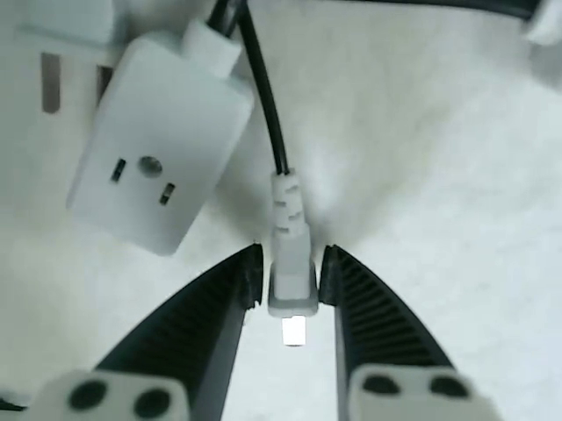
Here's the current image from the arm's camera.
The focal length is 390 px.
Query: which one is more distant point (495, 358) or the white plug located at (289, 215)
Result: Point (495, 358)
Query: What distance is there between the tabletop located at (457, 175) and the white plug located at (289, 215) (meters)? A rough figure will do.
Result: 0.05 meters
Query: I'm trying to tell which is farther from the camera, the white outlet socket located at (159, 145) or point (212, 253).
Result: Point (212, 253)
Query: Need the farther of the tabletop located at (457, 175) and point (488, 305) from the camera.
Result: Point (488, 305)
